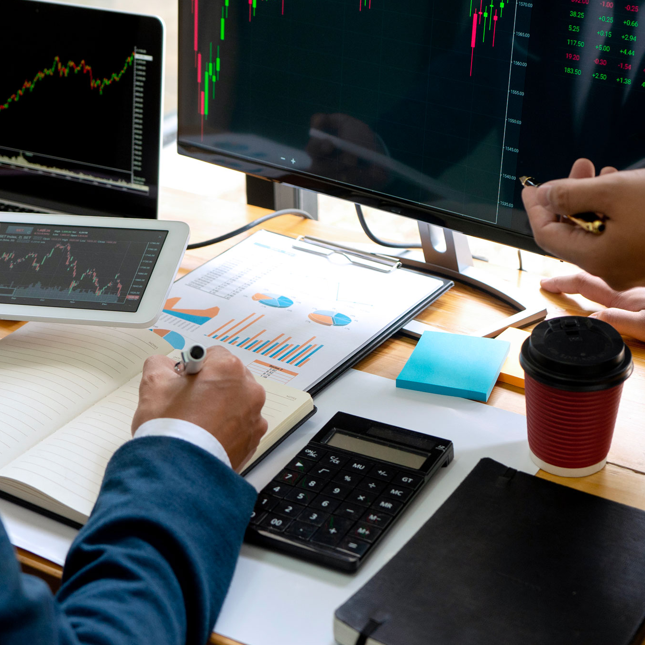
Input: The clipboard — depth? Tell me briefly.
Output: Approximately 111.2 cm.
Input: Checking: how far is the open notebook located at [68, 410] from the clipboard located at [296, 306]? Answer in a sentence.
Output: I get 23.3 cm.
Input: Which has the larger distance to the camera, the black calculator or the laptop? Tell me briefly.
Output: The laptop, I'd say.
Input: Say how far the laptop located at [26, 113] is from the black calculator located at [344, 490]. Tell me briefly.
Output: 60.7 cm or so.
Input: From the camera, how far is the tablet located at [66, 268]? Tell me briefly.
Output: Somewhere near 105.9 cm.
